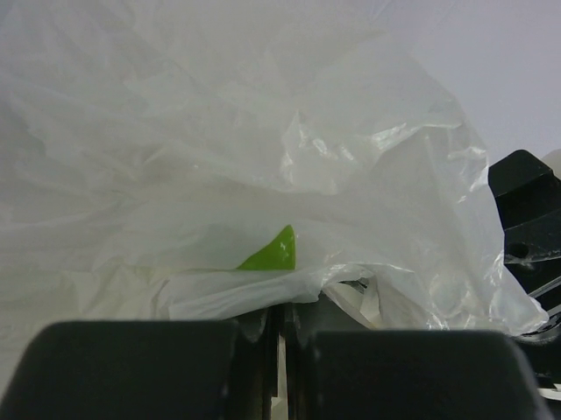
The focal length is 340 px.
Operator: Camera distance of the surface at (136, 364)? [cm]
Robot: 3.2
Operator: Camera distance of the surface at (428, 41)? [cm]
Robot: 41.4
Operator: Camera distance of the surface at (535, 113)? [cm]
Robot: 46.3
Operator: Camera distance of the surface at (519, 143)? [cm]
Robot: 50.3
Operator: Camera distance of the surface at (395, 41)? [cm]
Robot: 42.1
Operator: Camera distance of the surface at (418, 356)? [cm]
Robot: 3.2
